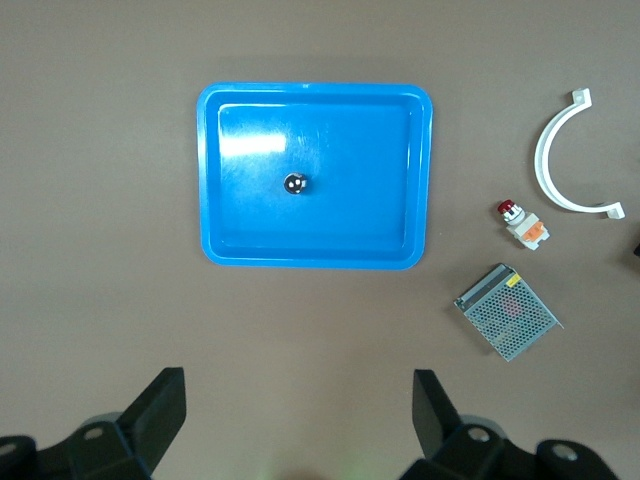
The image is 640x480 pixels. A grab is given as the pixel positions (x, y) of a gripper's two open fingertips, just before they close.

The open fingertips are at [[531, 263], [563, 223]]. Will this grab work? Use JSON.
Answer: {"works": false, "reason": "misses"}

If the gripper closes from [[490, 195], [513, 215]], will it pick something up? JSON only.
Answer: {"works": false, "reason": "finger_hits_object"}

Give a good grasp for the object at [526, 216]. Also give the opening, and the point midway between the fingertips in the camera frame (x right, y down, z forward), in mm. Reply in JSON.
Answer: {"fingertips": [[503, 236], [532, 209]], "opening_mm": 59, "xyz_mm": [297, -32, 587]}

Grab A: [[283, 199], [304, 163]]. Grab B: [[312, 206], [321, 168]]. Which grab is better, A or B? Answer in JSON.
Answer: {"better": "A", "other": "slips"}

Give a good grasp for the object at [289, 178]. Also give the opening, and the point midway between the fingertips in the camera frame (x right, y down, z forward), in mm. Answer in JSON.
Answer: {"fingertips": [[292, 167], [300, 199]], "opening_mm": 49, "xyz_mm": [-39, -89, 571]}

